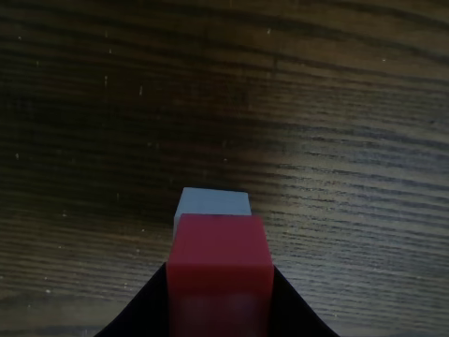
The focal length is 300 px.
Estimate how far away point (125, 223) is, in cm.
12.7
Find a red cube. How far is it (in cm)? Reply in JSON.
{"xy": [218, 266], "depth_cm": 7.3}
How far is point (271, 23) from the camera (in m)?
0.10
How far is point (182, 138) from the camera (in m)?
0.12
